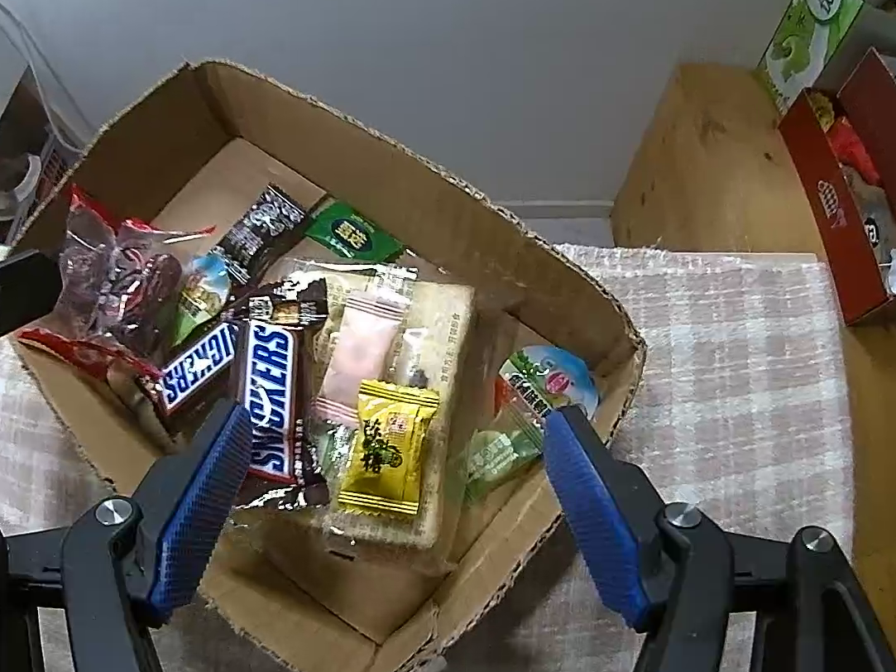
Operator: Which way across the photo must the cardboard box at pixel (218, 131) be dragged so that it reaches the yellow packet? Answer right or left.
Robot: Right.
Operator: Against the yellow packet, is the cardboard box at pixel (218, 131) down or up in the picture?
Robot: Up.
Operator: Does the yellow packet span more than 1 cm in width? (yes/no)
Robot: Yes.
